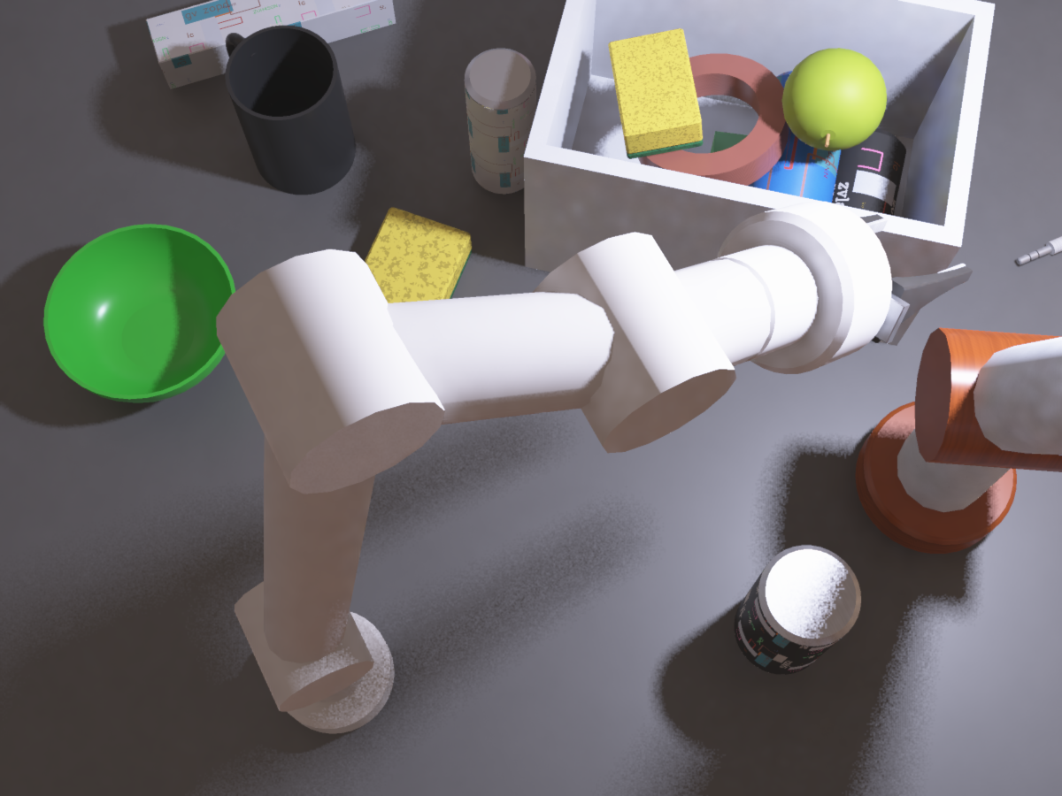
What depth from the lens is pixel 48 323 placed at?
3.305 ft

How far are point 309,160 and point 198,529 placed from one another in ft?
0.982

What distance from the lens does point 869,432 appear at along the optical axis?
40.64 inches

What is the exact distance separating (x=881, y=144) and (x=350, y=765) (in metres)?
0.609

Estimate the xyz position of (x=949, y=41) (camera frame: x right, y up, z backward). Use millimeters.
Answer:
(309, 264, -996)

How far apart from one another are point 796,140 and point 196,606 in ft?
1.840

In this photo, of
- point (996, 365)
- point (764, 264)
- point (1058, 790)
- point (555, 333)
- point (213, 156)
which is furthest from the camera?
point (213, 156)

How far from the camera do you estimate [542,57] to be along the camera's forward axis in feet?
3.780

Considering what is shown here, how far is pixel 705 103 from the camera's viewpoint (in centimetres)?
113.3

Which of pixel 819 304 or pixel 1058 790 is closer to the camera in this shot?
pixel 819 304

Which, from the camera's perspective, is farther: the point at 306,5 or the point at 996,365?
the point at 306,5

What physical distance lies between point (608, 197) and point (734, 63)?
0.161m

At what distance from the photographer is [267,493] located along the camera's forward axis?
593 mm

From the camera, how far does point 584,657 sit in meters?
0.972

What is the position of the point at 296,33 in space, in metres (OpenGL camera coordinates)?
(-0.180, 0.280, -1.033)

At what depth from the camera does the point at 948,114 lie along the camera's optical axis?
3.226 feet

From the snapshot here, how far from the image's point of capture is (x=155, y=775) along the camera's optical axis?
0.943 m
